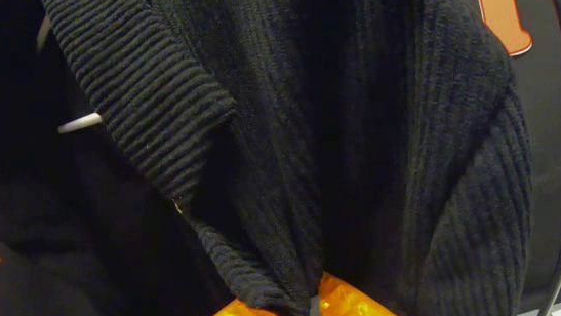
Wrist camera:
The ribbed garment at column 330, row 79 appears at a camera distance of 10.1 centimeters.
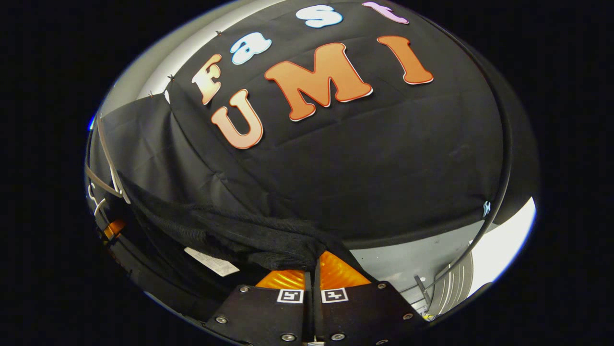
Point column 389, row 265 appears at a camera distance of 85.4 centimeters.
